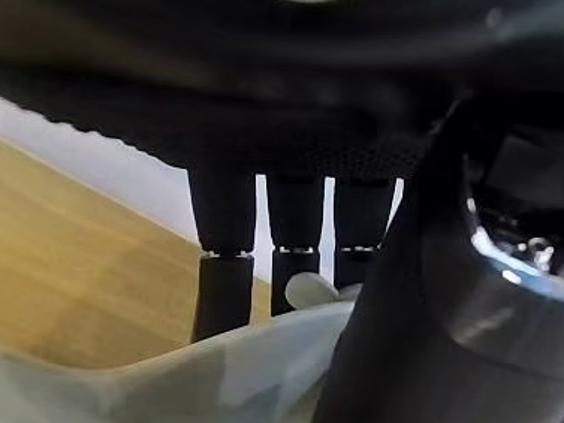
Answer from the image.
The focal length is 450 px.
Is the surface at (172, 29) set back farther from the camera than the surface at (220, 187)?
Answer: No.
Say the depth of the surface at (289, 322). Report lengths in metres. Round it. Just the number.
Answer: 0.10
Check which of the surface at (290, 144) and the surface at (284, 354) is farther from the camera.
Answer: surface at (284, 354)
